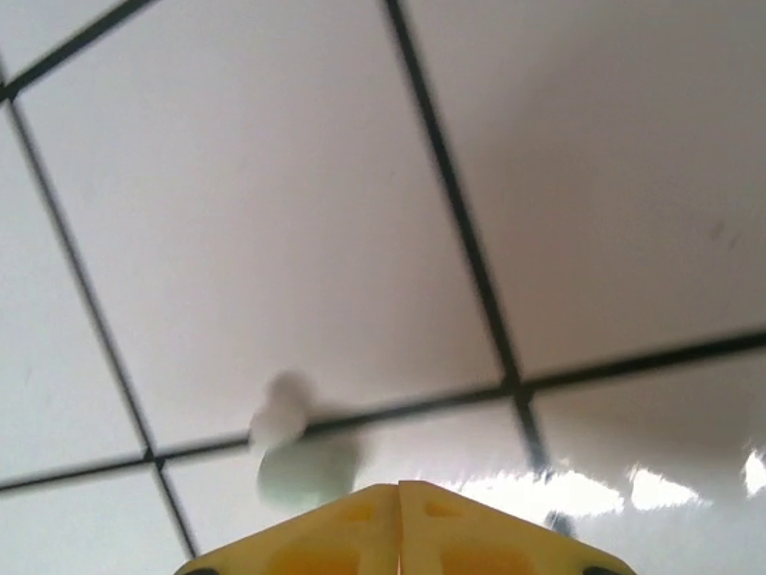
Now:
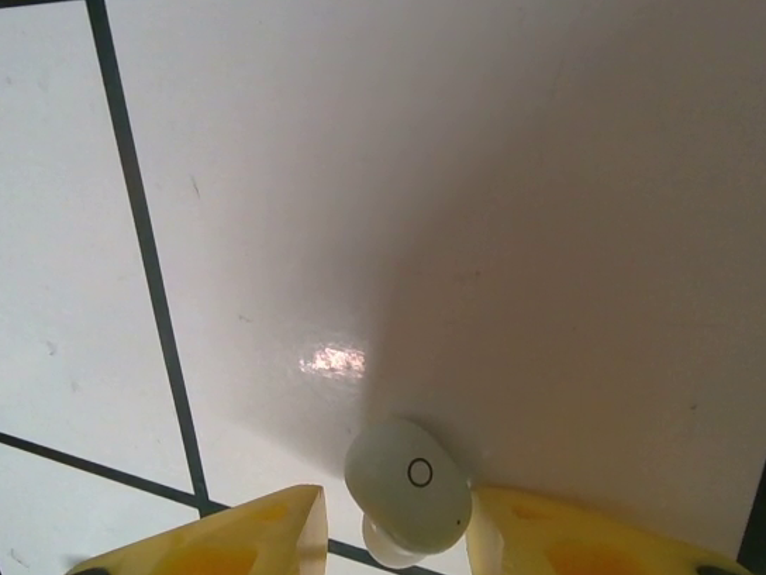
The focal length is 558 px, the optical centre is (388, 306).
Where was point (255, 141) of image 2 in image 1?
[105, 146]
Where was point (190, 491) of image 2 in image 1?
[141, 450]
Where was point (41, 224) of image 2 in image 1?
[4, 273]
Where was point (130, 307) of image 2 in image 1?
[67, 307]
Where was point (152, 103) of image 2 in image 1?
[48, 153]
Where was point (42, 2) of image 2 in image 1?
out of view
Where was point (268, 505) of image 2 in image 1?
on the gripper
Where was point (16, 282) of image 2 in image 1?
out of view
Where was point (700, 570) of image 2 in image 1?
on the gripper
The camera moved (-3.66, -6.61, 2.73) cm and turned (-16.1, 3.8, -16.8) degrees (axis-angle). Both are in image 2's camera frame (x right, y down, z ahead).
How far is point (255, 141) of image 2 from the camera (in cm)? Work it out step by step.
Same point in image 1: (105, 146)
Lens distortion: small
Corrected for the turn = (105, 146) rotated by (16.1, -3.8, 16.8) degrees = (103, -155)
Shift in y = -155 - 141 = -296 px
Pixels from centre = -155 - 306 = -461 px
Depth = (focal length × move down - pixels from centre × move ahead) / shift = (558 × (-6.61) - (-461) × 2.73) / (-296) = (-3688.38 - (-1258.53)) / (-296) = -2429.85 / (-296) = 8.2 cm
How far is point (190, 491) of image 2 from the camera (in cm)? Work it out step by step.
Same point in image 1: (141, 450)
Lens distortion: small
Corrected for the turn = (141, 450) rotated by (16.1, -3.8, 16.8) degrees = (91, 211)
Shift in y = 211 - 491 = -280 px
Pixels from centre = 211 - 306 = -95 px
Depth = (focal length × move down - pixels from centre × move ahead) / shift = (558 × (-6.61) - (-95) × 2.73) / (-280) = (-3688.38 - (-259.35)) / (-280) = -3429.03 / (-280) = 12.2 cm
